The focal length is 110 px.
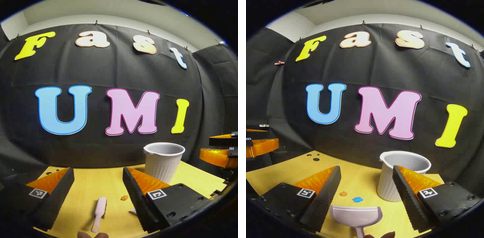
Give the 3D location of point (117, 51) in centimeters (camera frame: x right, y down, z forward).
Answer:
(1.8, -54.8, 61.6)

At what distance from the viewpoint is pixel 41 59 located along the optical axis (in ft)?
1.51

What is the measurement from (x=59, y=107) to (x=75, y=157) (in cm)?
36.2

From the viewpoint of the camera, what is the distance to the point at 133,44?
653 mm

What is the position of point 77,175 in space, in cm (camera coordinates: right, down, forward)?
(-24.4, 41.1, 54.2)

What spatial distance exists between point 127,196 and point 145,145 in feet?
1.33

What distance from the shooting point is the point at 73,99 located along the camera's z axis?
540mm

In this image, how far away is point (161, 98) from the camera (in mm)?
725

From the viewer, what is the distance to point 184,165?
0.70 meters

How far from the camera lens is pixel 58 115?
0.52 meters

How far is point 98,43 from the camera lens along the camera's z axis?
1.870 ft

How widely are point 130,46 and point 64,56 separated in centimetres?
50.1

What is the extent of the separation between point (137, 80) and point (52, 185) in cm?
72.1

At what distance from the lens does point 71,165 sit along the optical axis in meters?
0.57

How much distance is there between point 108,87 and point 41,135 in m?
0.53

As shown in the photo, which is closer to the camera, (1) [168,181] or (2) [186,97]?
(1) [168,181]

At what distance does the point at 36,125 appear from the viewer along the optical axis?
48.2 centimetres

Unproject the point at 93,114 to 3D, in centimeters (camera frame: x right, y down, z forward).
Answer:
(-14.1, -2.7, 58.8)

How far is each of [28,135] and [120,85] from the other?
0.69 metres

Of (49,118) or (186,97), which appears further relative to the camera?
(186,97)

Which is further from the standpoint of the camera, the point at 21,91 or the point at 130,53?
the point at 130,53
